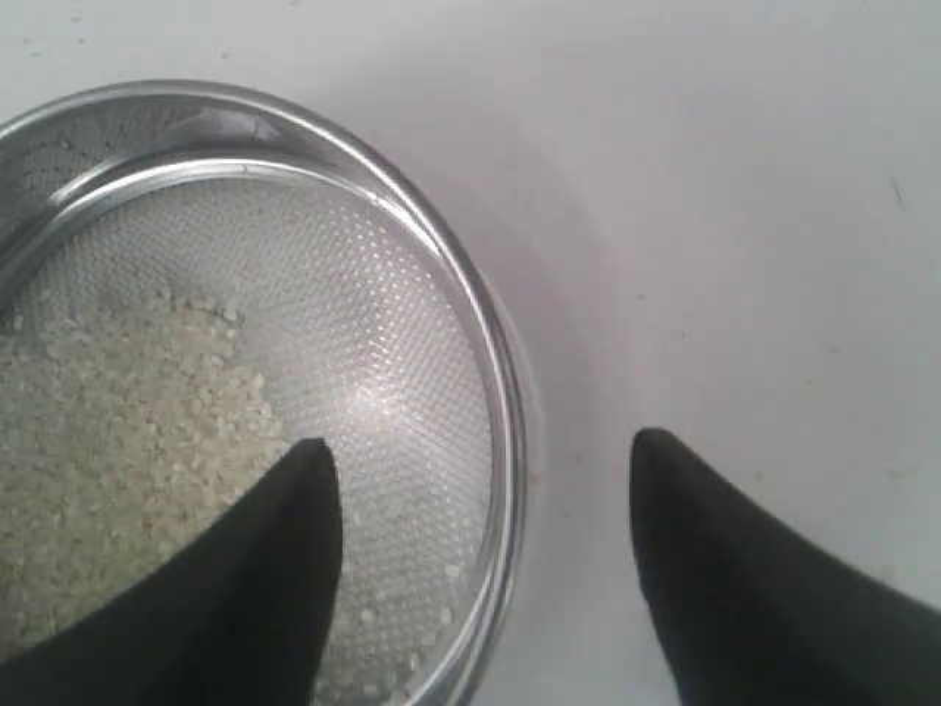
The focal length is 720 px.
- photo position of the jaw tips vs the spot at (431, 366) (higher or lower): lower
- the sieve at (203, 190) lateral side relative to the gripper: left
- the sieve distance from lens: 23cm
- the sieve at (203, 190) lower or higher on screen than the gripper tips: higher
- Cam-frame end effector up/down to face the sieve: up
